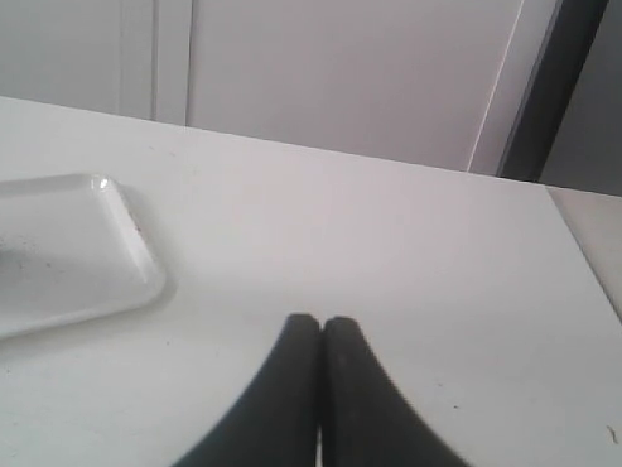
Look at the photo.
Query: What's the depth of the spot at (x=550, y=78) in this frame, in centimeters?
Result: 100.7 centimeters
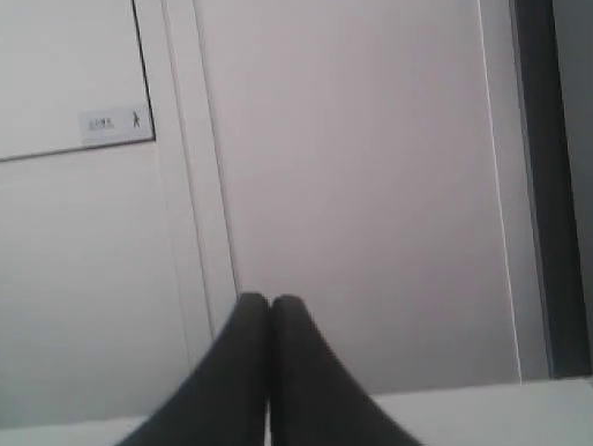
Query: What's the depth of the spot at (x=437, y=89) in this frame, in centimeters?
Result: 110.3 centimeters
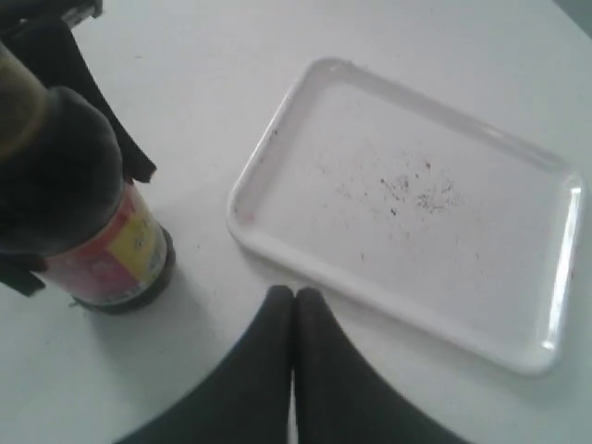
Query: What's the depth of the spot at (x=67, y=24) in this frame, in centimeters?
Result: 19.9 centimeters
